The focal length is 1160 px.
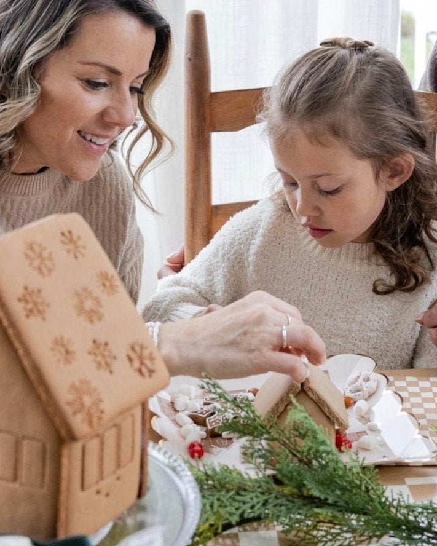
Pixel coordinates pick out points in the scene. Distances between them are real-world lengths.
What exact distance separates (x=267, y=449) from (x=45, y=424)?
0.37 metres

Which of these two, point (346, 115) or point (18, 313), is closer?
point (18, 313)

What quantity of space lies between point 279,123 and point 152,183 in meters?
0.92

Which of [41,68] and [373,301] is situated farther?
[373,301]

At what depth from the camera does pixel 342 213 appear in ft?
6.20

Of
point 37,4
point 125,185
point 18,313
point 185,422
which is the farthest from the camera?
point 125,185

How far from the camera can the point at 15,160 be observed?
5.82 feet

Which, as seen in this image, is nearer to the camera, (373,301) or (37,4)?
(37,4)

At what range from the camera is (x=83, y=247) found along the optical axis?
0.88m

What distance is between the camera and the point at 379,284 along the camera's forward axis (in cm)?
201

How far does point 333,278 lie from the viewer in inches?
80.5

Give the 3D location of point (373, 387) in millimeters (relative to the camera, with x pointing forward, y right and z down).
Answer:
(1357, 181, 133)

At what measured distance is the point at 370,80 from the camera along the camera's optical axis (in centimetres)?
191

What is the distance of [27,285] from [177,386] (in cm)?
61

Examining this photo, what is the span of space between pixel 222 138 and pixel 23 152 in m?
1.00

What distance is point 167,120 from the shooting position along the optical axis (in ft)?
8.95

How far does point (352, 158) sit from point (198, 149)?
1.14 feet

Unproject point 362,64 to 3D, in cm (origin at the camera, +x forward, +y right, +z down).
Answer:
(193, 24, -35)

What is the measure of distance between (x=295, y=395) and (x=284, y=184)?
0.76 m

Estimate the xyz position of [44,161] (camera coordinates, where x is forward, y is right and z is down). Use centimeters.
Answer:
(179, -27, -17)

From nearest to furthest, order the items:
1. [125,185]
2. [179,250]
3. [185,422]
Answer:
[185,422], [125,185], [179,250]

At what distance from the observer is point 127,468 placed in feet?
2.98

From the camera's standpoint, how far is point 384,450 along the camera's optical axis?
1.29 m
